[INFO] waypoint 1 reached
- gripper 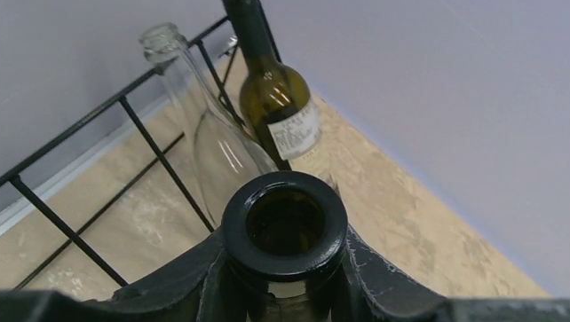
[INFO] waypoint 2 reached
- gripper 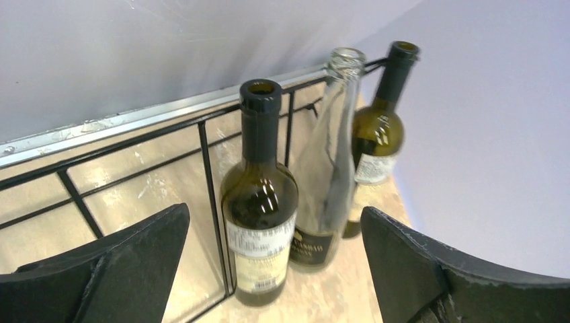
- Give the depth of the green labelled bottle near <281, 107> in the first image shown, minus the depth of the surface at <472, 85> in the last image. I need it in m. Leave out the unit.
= -0.063
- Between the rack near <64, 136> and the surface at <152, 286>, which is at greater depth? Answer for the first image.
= rack near <64, 136>
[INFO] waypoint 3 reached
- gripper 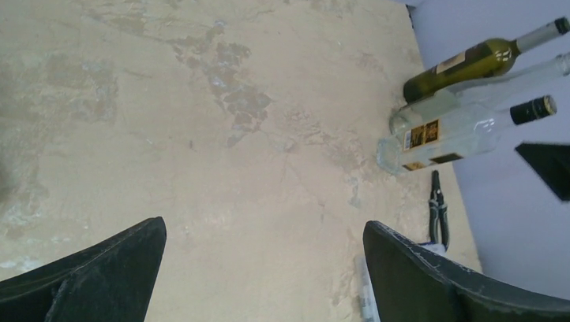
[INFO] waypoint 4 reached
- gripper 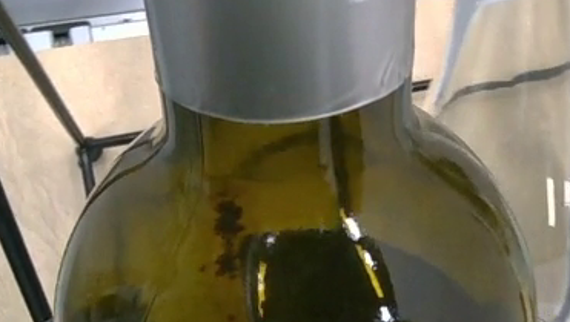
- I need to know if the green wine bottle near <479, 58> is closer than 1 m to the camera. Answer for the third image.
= yes
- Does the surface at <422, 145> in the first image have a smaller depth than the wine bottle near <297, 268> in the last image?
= no
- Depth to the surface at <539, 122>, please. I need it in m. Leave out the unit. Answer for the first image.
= 0.452
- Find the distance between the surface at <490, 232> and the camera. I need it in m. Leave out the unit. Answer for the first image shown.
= 0.618
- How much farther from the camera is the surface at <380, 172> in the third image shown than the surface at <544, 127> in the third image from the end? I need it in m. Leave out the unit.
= 0.275
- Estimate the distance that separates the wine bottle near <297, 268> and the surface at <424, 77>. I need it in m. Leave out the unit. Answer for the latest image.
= 0.285
